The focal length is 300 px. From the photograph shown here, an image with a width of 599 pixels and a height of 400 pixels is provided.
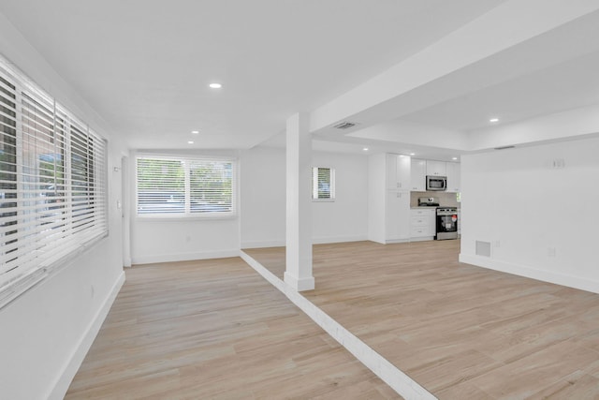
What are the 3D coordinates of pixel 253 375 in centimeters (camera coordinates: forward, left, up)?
(234, 37, -138)

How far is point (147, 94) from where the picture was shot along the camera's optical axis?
112 inches

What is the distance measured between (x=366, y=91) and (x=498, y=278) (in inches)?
144

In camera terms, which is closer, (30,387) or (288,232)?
(30,387)

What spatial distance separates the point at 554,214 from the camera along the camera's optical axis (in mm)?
4289

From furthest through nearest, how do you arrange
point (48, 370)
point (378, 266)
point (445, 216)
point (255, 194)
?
point (445, 216)
point (255, 194)
point (378, 266)
point (48, 370)

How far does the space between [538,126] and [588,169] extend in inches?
33.1

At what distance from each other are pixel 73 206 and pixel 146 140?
8.91ft

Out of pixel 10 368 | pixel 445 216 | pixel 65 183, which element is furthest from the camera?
pixel 445 216

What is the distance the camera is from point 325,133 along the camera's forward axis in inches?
147

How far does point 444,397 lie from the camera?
186 centimetres

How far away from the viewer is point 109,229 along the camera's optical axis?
376cm

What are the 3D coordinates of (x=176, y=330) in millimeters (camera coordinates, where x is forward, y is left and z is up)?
(3123, 1295, -1369)

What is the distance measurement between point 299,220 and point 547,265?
12.4ft

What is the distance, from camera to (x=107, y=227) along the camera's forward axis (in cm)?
370

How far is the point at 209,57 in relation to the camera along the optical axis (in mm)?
2109

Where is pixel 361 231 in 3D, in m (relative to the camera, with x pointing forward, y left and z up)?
(7.91, -1.66, -0.85)

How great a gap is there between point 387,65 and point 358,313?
92.5 inches

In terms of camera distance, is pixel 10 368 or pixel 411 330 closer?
pixel 10 368

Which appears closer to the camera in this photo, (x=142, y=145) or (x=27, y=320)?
(x=27, y=320)

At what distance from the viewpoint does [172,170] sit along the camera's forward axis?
6.21m

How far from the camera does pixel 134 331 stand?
3.10 m

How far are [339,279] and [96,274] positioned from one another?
2971mm
